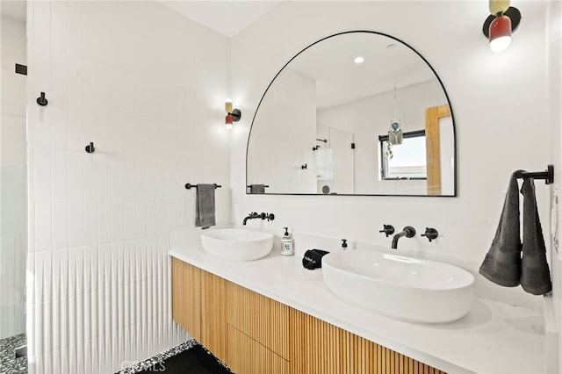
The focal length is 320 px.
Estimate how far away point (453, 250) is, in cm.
135.5
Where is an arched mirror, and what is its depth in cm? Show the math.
Position in the image: (353, 124)
Opposite edges: (251, 131), (451, 115)
Apparent span = √((451 - 251)² + (131 - 115)²) = 201 px
Real span ≈ 106.0 cm
Distance from the camera = focal length × real span / apparent span = 320 × 106.0 / 201 = 168.8 cm
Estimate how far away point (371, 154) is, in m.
1.627
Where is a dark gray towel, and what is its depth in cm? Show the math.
Position in the image: (533, 247)
Opposite edges: (527, 178), (537, 294)
Apparent span = √((537 - 527)² + (294 - 178)²) = 116 px
Real span ≈ 35.5 cm
Distance from the camera = focal length × real span / apparent span = 320 × 35.5 / 116 = 97.9 cm
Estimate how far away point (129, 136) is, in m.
1.925
